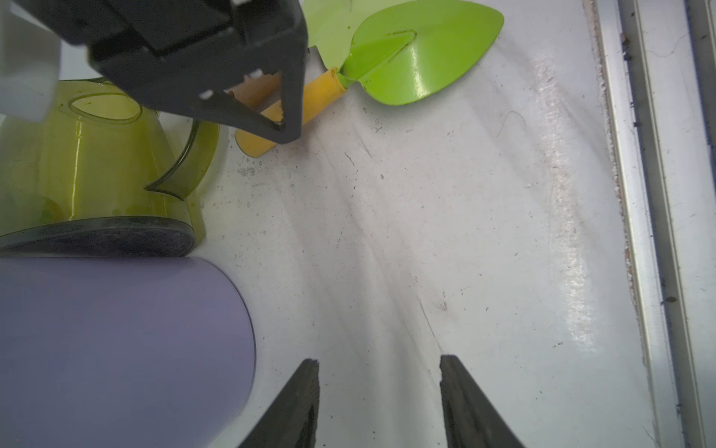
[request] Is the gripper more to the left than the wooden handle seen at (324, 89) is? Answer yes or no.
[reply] No.
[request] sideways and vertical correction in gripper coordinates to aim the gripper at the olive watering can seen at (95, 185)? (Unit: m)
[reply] Aligning the claw with the olive watering can seen at (95, 185) in the tool frame takes 0.182 m left and 0.035 m up.
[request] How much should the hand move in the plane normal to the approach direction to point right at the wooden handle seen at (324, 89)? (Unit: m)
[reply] To center the wooden handle seen at (324, 89) on the tool axis, the gripper moves 0.030 m left and 0.088 m up.
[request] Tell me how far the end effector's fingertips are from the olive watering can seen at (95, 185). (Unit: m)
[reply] About 0.210 m from the olive watering can seen at (95, 185).
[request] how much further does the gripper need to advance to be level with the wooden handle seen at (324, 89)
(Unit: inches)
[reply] Around 5.2 in to go.
